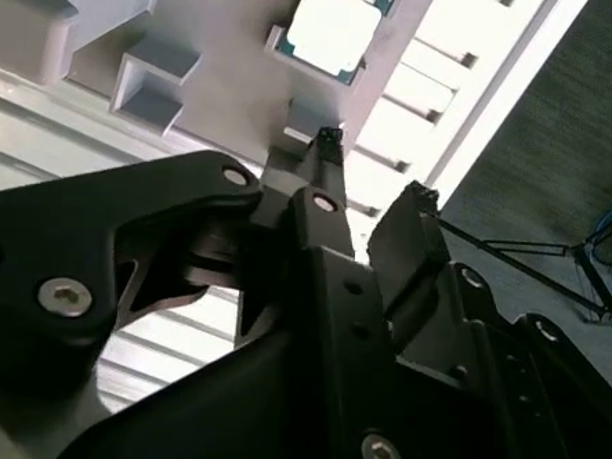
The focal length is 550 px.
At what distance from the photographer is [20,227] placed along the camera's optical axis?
0.249ft

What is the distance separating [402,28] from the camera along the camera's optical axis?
31.0cm

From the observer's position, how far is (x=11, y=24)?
188 millimetres

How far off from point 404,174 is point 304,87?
9.0cm

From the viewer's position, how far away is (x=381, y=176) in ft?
1.216

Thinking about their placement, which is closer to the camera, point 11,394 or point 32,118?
point 11,394

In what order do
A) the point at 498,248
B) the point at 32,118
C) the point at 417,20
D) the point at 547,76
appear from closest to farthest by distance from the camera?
the point at 417,20 < the point at 32,118 < the point at 547,76 < the point at 498,248

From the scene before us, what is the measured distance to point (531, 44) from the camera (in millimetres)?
316

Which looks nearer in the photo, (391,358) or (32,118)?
(391,358)

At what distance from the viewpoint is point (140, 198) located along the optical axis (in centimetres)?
9.3

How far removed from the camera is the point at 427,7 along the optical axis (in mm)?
304

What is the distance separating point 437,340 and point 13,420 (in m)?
0.072

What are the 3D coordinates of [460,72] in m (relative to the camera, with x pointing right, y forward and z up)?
(0.094, 0.329, 0.095)

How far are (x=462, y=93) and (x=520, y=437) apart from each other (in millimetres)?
292

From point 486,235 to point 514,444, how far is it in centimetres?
138.5

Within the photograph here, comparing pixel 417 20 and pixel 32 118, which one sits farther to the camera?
pixel 32 118

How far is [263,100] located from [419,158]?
109mm

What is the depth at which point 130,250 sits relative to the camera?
0.297 ft

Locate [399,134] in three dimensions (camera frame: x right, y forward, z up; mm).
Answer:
(61, 354, 61)

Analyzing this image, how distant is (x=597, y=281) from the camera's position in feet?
3.639

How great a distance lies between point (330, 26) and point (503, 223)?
117.2 cm

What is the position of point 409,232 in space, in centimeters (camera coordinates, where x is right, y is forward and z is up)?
(2.6, 13.5, -0.1)

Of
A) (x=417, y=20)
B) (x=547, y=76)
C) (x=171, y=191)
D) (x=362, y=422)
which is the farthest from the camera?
(x=547, y=76)
